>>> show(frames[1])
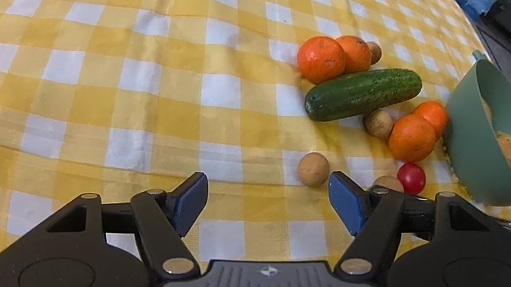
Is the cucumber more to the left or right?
right
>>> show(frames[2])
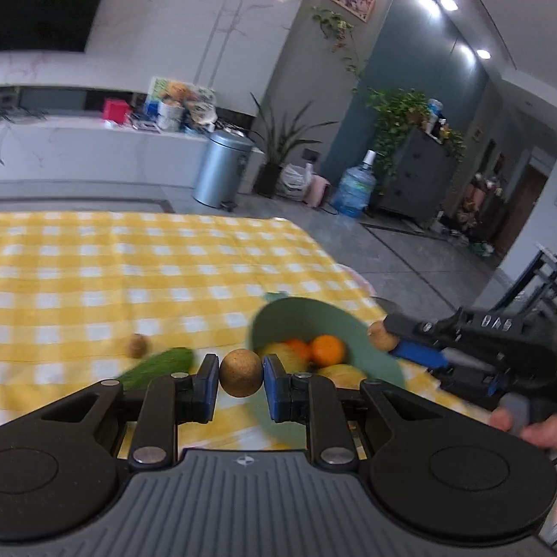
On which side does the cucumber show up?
left
